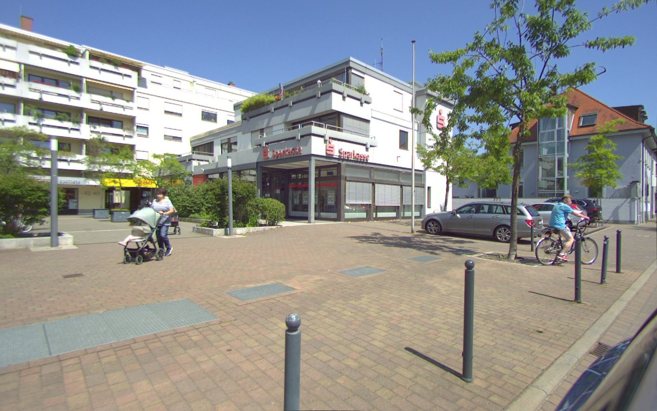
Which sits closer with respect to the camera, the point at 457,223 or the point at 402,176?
the point at 457,223

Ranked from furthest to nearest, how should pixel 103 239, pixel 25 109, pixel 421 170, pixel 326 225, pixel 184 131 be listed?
pixel 184 131 → pixel 25 109 → pixel 421 170 → pixel 326 225 → pixel 103 239

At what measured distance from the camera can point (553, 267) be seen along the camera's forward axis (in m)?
7.78

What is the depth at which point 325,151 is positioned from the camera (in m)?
18.1

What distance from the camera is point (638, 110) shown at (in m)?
29.9

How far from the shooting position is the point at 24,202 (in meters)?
10.2

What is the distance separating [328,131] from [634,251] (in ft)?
43.2

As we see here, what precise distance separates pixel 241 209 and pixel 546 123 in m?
31.0

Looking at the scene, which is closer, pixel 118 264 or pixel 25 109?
pixel 118 264

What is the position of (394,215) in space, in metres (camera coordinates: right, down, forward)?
(4.74, 0.91, 22.96)

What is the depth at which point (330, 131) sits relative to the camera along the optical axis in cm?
1832

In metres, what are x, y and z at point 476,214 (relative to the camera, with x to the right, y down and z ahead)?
(5.87, 0.47, 13.08)

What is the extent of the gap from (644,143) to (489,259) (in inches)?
1132

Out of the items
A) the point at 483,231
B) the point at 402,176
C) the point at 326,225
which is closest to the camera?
the point at 483,231

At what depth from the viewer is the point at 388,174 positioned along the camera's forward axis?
22.4 meters

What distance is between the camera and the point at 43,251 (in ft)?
28.9

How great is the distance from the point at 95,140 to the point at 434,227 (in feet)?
101

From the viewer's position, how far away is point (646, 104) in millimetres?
29564

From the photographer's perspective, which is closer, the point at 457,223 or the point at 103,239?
the point at 103,239

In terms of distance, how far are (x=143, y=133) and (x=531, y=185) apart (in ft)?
129

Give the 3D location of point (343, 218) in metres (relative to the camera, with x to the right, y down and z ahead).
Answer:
(1.06, 0.94, 19.21)

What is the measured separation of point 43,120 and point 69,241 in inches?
994

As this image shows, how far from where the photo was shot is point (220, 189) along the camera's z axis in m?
13.9
